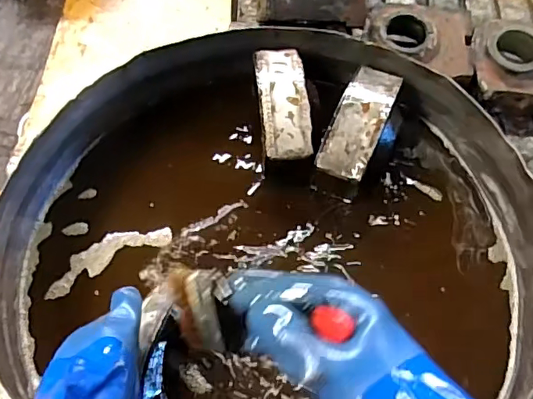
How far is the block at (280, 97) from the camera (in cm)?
62.8
